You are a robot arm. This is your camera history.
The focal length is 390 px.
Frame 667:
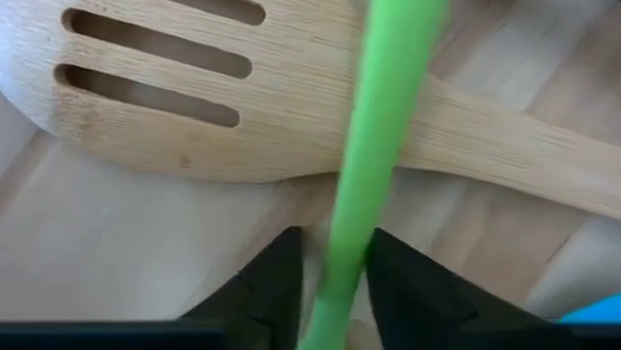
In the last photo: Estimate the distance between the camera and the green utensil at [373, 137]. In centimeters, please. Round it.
around 8cm
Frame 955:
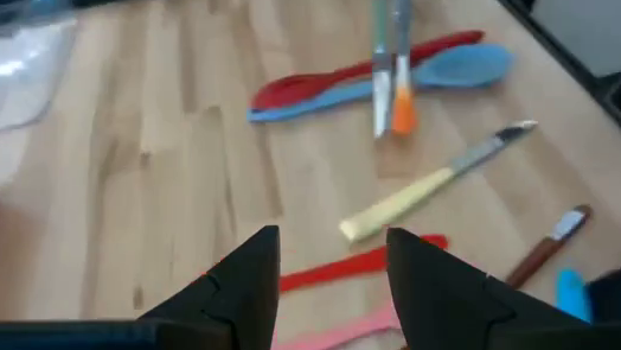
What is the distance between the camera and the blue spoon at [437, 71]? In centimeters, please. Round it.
around 40cm
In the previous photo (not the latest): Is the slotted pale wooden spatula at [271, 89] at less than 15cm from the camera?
yes
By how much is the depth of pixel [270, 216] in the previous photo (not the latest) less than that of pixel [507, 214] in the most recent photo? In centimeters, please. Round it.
21cm
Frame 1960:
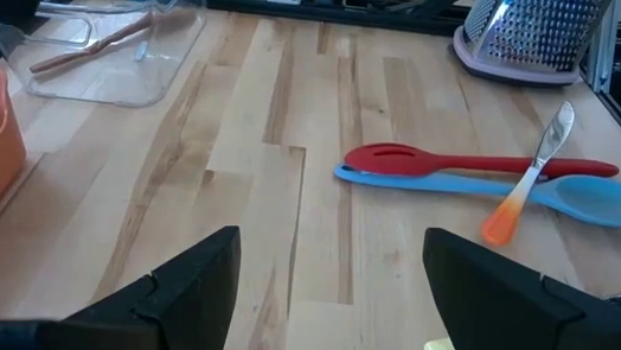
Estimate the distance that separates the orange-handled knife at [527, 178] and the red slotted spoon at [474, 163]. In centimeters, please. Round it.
around 5cm
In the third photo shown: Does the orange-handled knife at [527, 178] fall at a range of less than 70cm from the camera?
yes
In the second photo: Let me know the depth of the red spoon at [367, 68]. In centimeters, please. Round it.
around 41cm
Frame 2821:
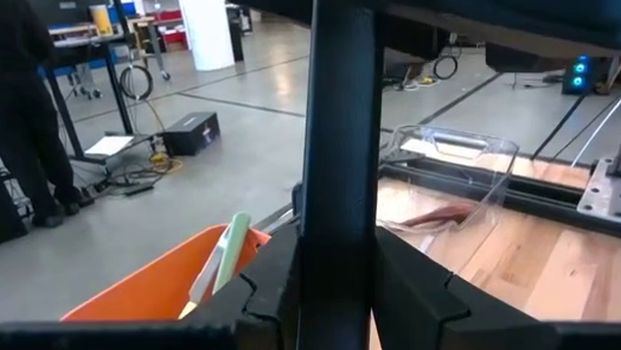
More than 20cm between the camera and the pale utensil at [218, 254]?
yes
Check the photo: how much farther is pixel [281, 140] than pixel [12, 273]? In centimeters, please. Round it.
around 145cm
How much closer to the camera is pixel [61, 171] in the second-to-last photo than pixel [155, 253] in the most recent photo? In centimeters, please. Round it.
168cm
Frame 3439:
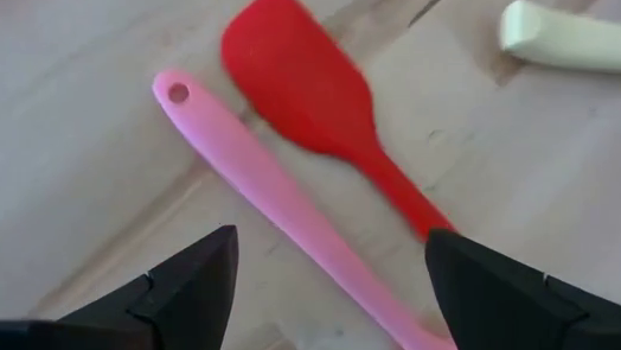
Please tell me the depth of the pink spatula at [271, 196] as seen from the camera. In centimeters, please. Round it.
around 14cm
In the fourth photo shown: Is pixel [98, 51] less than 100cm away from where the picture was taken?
no
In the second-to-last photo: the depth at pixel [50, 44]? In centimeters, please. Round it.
around 202cm
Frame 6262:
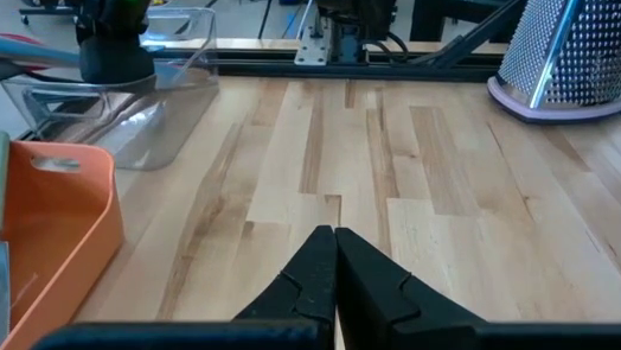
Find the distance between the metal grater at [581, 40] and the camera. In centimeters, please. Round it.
around 45cm
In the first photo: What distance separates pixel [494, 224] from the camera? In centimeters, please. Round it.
around 11cm
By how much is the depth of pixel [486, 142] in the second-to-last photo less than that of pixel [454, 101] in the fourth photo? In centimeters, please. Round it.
370cm
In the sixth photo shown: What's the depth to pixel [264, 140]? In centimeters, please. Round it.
around 46cm
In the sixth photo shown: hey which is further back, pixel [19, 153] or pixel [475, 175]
pixel [475, 175]
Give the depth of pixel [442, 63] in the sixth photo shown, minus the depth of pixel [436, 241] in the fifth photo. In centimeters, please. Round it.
49cm
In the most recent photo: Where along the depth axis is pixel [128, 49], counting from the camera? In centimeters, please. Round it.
around 38cm
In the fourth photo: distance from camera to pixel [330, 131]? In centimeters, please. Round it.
around 9cm
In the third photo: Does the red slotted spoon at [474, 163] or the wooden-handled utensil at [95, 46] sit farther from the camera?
the wooden-handled utensil
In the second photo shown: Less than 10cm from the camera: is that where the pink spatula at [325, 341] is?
no
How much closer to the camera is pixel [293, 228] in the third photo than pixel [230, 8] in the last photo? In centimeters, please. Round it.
367cm
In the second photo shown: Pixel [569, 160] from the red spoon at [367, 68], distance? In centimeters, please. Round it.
around 21cm
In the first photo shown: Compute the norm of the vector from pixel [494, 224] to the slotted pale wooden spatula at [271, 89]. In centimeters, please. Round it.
around 7cm
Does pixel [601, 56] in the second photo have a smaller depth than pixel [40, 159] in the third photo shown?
no
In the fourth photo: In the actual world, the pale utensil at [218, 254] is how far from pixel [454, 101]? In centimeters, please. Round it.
around 387cm
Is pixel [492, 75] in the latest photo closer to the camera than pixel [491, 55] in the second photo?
no
